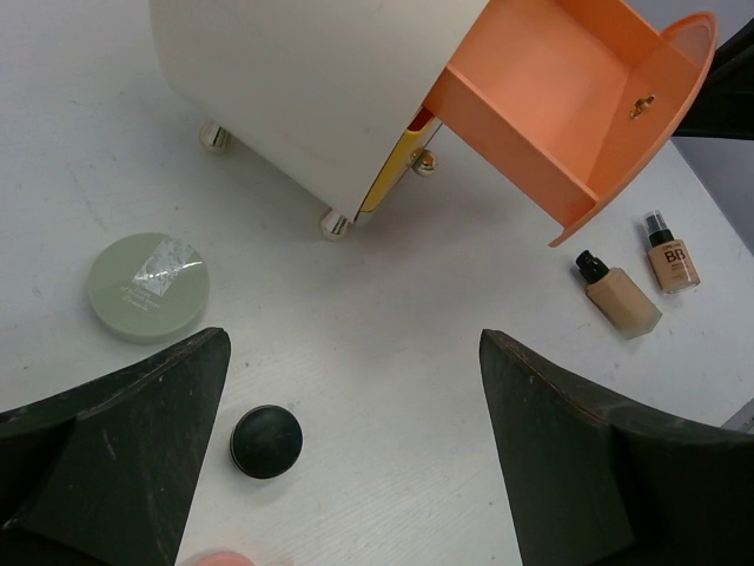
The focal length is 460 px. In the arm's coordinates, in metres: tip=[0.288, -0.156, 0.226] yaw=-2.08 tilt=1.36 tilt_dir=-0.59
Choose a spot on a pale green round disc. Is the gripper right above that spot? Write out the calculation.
Pale green round disc: pixel (147, 285)
Where the gripper would land: (265, 427)
Offset right in the picture ≈ -0.088 m
Offset up in the picture ≈ 0.087 m
Picture right, in the arm's axes = (cos(yaw), sin(yaw)) = (cos(-2.08), sin(-2.08)) = (-0.487, -0.873)
Picture up, in the arm's axes = (-sin(yaw), cos(yaw)) = (0.873, -0.487)
Move = offset right × picture right + offset up × picture up = -0.088 × (-0.487, -0.873) + 0.087 × (0.873, -0.487) = (0.119, 0.034) m
Goal = tip + move = (0.288, -0.156) + (0.119, 0.034) = (0.407, -0.122) m
Length of the move = √(0.119² + 0.034²) = 0.124 m
Lined up (within 0.02 m)? 0.124 ≥ 0.02, so no
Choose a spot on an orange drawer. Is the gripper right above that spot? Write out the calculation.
Orange drawer: pixel (567, 91)
Where the gripper would land: (265, 427)
Offset right in the picture ≈ 0.158 m
Offset up in the picture ≈ 0.207 m
Picture right, in the arm's axes = (cos(yaw), sin(yaw)) = (cos(-2.08), sin(-2.08)) = (-0.487, -0.873)
Picture up, in the arm's axes = (-sin(yaw), cos(yaw)) = (0.873, -0.487)
Move = offset right × picture right + offset up × picture up = 0.158 × (-0.487, -0.873) + 0.207 × (0.873, -0.487) = (0.104, -0.239) m
Goal = tip + move = (0.288, -0.156) + (0.104, -0.239) = (0.392, -0.395) m
Length of the move = √(0.104² + (-0.239)²) = 0.261 m
Lined up (within 0.02 m)? 0.261 ≥ 0.02, so no
